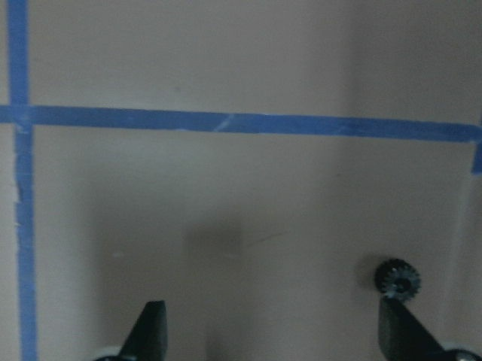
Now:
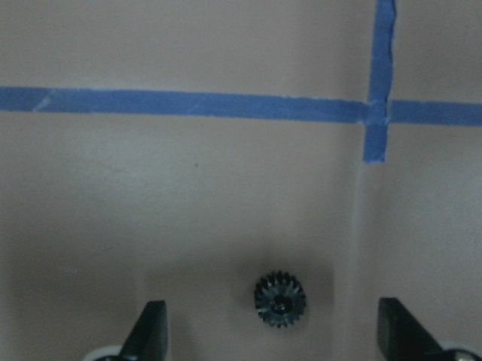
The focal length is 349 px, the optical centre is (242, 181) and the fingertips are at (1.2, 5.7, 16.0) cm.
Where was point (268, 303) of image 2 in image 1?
[391, 284]
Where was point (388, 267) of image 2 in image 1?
out of view
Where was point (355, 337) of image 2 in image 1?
[453, 311]
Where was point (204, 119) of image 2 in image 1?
[349, 138]
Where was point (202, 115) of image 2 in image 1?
[348, 135]
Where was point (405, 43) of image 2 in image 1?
out of view
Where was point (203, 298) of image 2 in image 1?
[332, 279]
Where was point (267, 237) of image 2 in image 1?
[389, 231]
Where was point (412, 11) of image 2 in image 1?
out of view
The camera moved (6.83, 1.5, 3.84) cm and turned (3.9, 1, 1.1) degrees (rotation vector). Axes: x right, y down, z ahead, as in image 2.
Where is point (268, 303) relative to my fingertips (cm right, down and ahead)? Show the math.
In image 1: (391, 284)
Lens distortion: small
Without the rotation = (391, 284) rotated by (-3.9, -1, -1.1) degrees = (389, 307)
Parallax in x = 389 − 268 = 121 px
Pixels from centre = 389 − 242 = 147 px
Depth = (focal length × move right − pixels from centre × move ahead) ÷ parallax = (349 × 6.83 − 147 × 3.84) ÷ 121 = (2383.67 − 564.48) ÷ 121 = 1819.19 ÷ 121 = 15.0 cm
Right of the camera = (x − centre x) × depth ÷ focal length = (268 − 242) × 15.0 ÷ 349 = 1.1 cm
Down from the camera = (y − centre y) × depth ÷ focal length = (303 − 181) × 15.0 ÷ 349 = 5.2 cm
Offset = (right, down, depth) − fingertips = (1.1, 5.2, 15.0) − (1.2, 5.7, 16.0) = (-0.1, -0.5, -1.0) cm
Between the fingers? yes
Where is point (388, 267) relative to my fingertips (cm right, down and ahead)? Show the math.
In image 1: out of view, so can't triangulate
Depth ≈ 15.9 cm
Right of the camera = (x − centre x) × depth ÷ focal length = (388 − 242) × 15.9 ÷ 349 = 6.7 cm
Down from the camera = (y − centre y) × depth ÷ focal length = (267 − 181) × 15.9 ÷ 349 = 3.9 cm
Offset = (right, down, depth) − fingertips = (6.7, 3.9, 15.9) − (1.2, 5.7, 16.0) = (5.5, -1.8, -0.1) cm
Between the fingers? no
